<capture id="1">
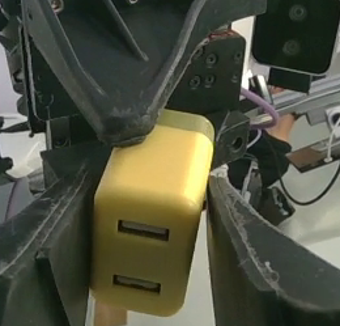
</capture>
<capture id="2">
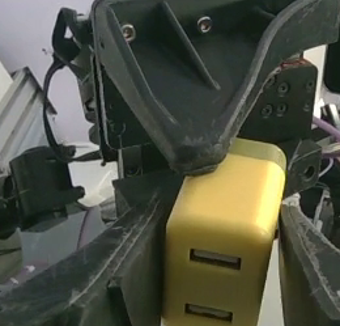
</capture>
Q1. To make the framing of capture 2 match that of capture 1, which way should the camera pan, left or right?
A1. Right

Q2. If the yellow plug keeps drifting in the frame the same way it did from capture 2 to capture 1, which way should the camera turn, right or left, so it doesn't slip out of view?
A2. Left

